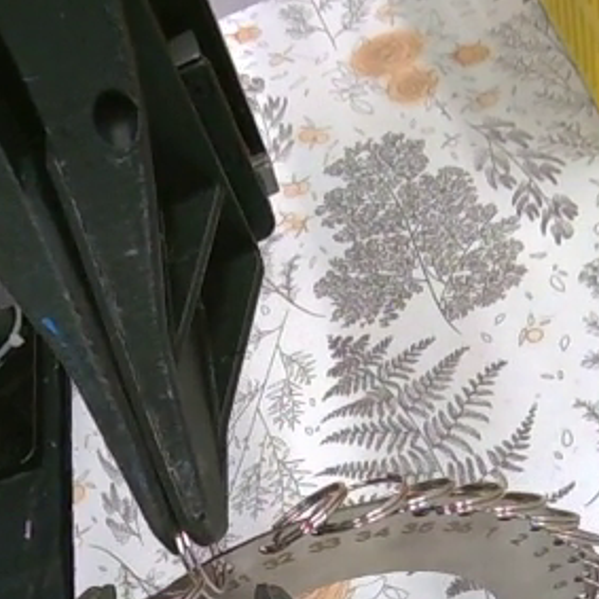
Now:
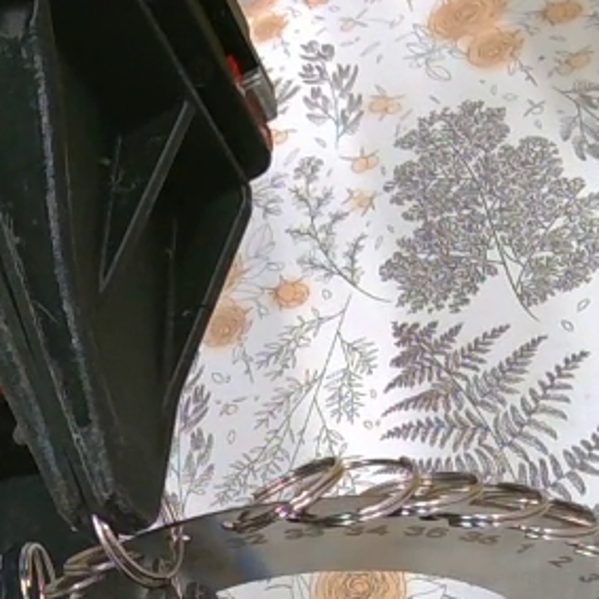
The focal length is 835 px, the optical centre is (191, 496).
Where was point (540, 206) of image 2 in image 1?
[459, 230]
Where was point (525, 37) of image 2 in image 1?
[440, 76]
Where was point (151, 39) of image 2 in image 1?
moved
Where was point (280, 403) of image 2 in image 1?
hidden
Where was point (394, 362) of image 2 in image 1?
[331, 373]
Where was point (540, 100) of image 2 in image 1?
[455, 134]
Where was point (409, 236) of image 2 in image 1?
[340, 256]
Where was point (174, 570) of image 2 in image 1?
moved
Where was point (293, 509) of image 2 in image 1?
moved
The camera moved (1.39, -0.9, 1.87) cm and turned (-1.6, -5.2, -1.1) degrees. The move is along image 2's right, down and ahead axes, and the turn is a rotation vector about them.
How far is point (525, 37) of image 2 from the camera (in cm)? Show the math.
Same point in image 1: (440, 76)
Lens distortion: too large to triangulate
Depth by eye ≈ 45.6 cm
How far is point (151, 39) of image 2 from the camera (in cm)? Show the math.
Same point in image 1: it moved, so can't triangulate
Depth by eye ≈ 14.3 cm
